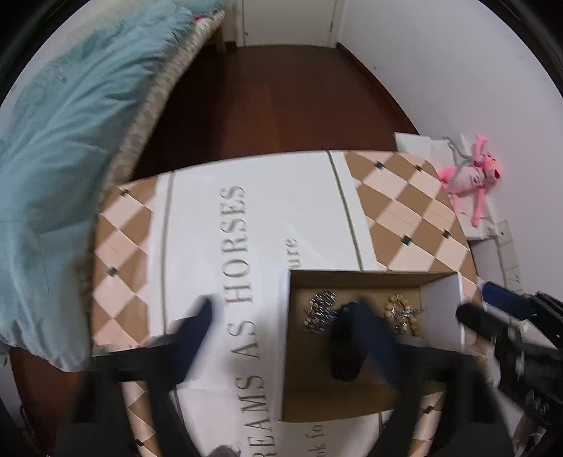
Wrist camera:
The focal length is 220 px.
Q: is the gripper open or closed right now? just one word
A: open
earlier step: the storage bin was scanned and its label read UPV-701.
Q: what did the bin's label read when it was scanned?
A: the label read UPV-701.
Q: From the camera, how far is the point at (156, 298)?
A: 207 millimeters
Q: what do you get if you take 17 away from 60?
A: it's 43
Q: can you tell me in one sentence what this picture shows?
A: a view from above of dark, blurry gripper parts over an open box with some shiny trinkets and a dark item in it, on a surface with printed lettering and a checked border, with a bed and a pink toy nearby.
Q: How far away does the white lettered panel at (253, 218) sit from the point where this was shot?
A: 248 millimeters
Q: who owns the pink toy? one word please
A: unknown
